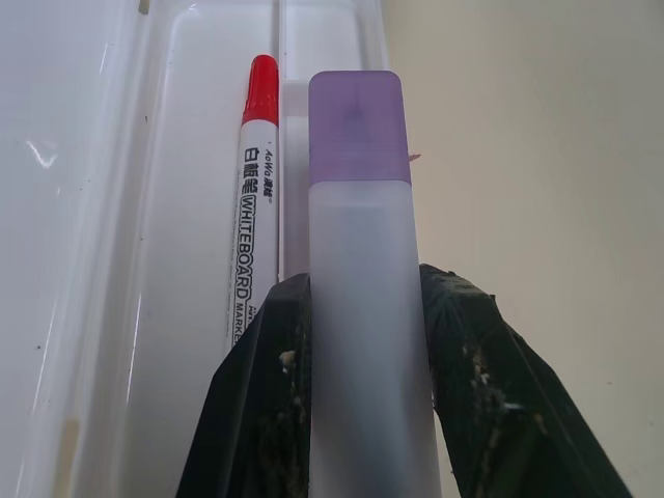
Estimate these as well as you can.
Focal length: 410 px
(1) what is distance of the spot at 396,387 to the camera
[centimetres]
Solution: 8.0cm
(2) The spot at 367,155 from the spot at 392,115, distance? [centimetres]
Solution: 1.6cm
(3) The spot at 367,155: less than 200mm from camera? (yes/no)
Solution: Yes
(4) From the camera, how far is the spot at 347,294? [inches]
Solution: 3.4in
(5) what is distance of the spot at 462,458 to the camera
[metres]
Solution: 0.069m
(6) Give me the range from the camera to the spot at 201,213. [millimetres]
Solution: 130mm
